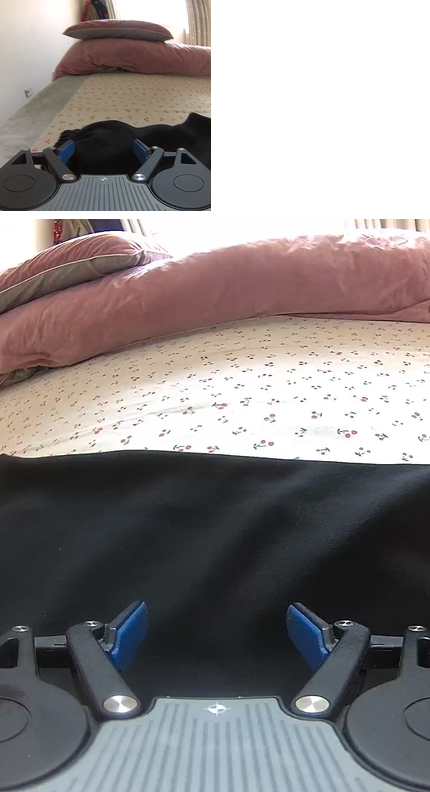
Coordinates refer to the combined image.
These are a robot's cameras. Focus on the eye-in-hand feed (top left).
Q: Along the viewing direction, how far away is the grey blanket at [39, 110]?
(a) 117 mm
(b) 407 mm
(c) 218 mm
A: (b)
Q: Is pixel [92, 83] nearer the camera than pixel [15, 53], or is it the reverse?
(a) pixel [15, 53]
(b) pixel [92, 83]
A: (b)
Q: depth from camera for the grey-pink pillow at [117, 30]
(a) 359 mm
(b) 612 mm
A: (b)
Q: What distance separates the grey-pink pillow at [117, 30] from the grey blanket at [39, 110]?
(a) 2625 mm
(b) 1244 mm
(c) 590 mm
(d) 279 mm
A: (c)
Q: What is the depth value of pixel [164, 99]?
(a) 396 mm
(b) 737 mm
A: (a)
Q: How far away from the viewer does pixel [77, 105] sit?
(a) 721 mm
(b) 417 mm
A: (b)
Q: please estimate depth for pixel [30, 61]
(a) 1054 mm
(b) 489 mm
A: (a)
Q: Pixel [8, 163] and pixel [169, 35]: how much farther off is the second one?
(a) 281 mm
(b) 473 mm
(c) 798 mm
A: (b)
